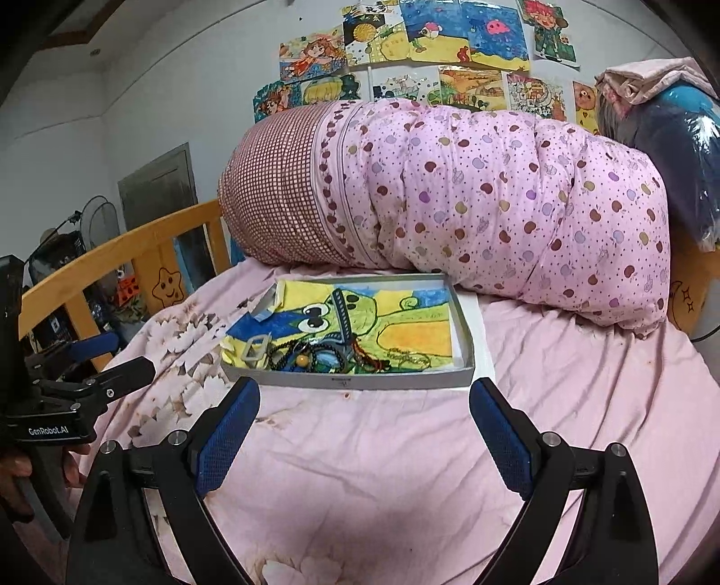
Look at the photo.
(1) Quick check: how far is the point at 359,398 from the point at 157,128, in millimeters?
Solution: 1867mm
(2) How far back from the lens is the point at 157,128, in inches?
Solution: 42.1in
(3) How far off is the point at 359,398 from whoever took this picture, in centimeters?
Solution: 32.7cm
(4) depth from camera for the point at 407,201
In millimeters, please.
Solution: 436mm
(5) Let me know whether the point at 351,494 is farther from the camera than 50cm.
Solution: No
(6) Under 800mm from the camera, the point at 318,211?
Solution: Yes
